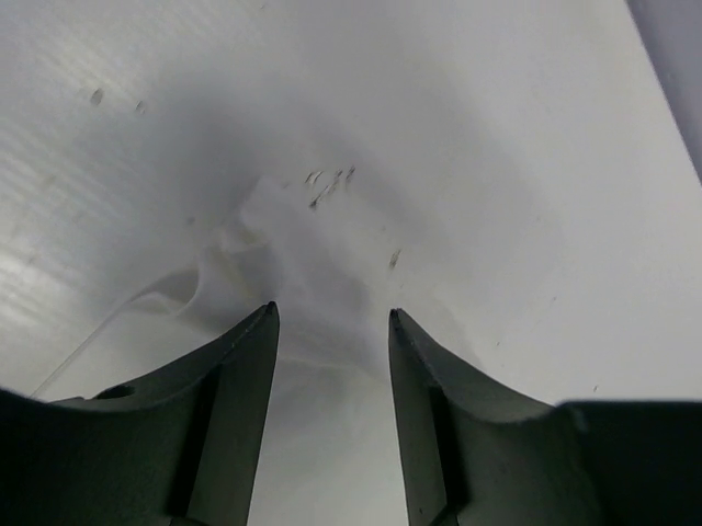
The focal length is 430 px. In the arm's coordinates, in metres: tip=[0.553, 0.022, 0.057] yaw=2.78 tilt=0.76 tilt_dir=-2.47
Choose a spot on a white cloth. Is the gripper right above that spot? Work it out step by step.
White cloth: at (297, 242)
Spot straight below the gripper: (296, 287)
Error right in the image ≈ 0.000 m
Error up in the image ≈ 0.019 m
Image right, in the arm's axes = (cos(yaw), sin(yaw)) = (cos(2.78), sin(2.78)) = (-0.935, 0.354)
Image up, in the arm's axes = (-sin(yaw), cos(yaw)) = (-0.354, -0.935)
Move = error right · image right + error up · image up = 0.000 · (-0.935, 0.354) + 0.019 · (-0.354, -0.935) = (-0.007, -0.018) m
New position = tip + move = (0.553, 0.022) + (-0.007, -0.018) = (0.546, 0.004) m
Distance to move = √((-0.007)² + (-0.018)²) = 0.019 m
Lined up (within 0.02 m)? 0.019 < 0.02, so yes
